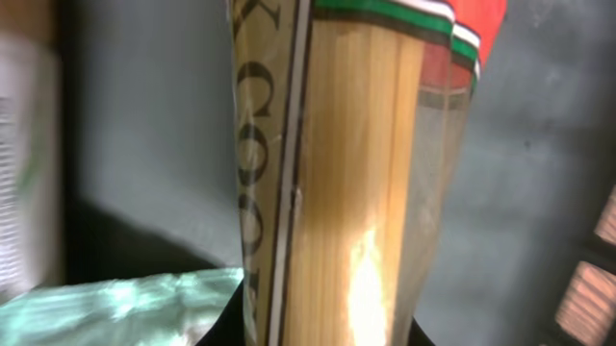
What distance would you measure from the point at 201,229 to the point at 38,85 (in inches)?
2.56

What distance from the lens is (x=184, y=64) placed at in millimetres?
104

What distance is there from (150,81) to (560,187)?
0.520 feet

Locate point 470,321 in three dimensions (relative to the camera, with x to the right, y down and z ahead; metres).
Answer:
(0.071, 0.065, 0.136)

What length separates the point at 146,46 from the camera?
3.99 inches

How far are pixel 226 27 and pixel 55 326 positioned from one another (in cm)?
10.6

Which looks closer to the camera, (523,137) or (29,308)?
(29,308)

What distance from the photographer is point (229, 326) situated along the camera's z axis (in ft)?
0.204

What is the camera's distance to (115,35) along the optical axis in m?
0.100

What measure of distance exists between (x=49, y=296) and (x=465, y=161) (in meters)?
0.147

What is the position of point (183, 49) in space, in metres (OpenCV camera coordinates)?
(-0.042, -0.041, 0.103)

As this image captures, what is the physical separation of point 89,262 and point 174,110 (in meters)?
0.065

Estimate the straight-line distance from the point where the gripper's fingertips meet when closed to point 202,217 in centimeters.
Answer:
4.7

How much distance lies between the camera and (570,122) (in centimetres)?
11.9

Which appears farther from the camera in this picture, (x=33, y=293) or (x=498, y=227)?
(x=498, y=227)

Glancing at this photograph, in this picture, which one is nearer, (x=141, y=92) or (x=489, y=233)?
(x=141, y=92)

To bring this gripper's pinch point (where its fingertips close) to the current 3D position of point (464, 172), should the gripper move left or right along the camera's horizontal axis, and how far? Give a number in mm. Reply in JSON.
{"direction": "right", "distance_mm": 62}

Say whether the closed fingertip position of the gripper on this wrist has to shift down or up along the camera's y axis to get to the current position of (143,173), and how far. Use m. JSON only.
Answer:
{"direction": "up", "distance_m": 0.034}

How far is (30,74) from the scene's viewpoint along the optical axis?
0.267ft

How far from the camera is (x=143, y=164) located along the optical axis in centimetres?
11.0

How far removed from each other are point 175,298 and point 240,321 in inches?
2.31

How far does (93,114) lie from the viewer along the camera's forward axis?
0.104 meters

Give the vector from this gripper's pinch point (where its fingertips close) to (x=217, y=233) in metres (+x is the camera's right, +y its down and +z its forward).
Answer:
(-0.034, -0.011, 0.023)

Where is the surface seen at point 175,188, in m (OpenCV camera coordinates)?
(-0.048, 0.005, 0.113)

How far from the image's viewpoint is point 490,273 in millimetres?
133
